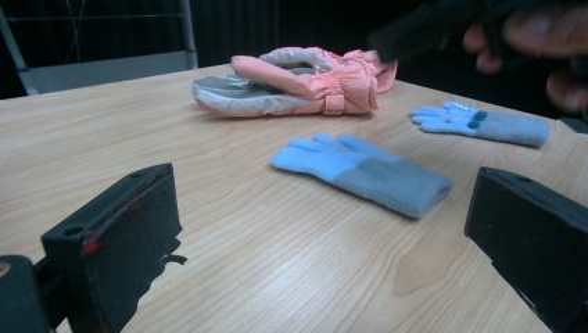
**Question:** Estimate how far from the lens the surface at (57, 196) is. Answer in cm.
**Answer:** Roughly 20.9 centimetres.

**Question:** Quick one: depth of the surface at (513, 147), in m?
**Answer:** 0.298 metres from the camera.

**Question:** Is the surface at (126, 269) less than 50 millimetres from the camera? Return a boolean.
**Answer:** false

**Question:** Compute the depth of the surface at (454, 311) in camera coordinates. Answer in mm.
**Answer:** Roughly 143 millimetres.

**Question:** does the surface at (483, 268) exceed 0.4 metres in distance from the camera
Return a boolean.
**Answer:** false

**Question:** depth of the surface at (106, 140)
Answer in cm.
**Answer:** 28.4 centimetres from the camera.

